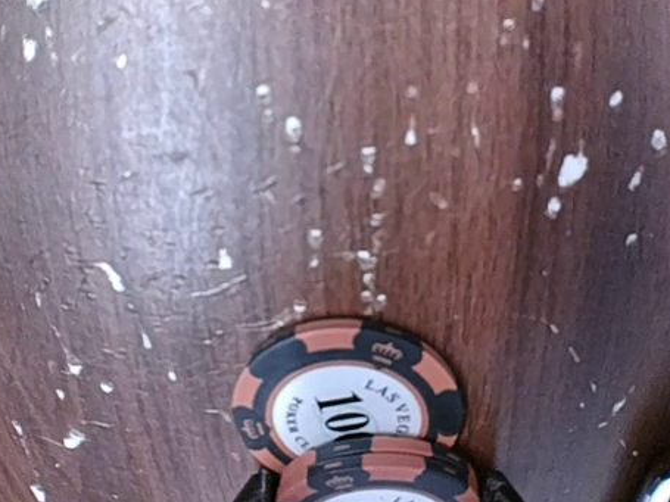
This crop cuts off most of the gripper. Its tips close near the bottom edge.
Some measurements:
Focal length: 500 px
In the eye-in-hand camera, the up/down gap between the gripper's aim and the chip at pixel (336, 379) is 3 centimeters up.
